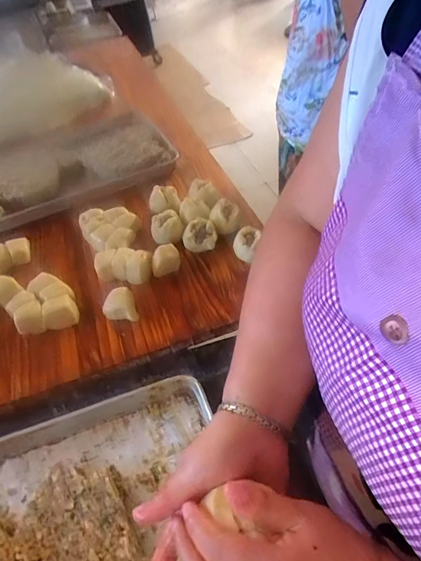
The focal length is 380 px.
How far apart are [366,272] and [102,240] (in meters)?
0.749

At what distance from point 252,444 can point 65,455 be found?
439 millimetres

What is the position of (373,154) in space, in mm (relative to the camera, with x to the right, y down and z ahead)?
(100, -78, 237)

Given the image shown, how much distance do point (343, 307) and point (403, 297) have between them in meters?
0.040

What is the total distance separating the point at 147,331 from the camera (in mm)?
725

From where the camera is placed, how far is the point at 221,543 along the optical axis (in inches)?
10.20

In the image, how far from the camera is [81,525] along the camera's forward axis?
511 millimetres

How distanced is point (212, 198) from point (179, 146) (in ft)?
2.036

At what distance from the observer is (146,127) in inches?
47.96

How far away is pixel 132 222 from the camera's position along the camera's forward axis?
897 millimetres

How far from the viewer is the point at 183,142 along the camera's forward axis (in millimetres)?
1452

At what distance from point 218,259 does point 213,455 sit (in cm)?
59.0

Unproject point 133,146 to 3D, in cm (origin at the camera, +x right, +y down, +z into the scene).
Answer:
(-22.8, -39.7, 113.8)

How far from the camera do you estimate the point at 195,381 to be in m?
0.636

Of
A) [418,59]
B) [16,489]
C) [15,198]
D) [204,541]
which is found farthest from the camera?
[15,198]

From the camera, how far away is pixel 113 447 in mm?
623

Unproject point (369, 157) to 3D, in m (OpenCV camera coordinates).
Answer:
(0.100, -0.078, 0.241)

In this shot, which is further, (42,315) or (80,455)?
(42,315)

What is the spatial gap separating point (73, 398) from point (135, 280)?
25.7 cm

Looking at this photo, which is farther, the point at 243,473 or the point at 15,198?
the point at 15,198

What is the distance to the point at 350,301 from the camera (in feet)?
0.762

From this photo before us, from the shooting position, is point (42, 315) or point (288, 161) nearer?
point (42, 315)

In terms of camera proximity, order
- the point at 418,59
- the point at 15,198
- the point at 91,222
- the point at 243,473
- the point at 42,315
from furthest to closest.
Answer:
the point at 15,198 > the point at 91,222 > the point at 42,315 > the point at 243,473 > the point at 418,59
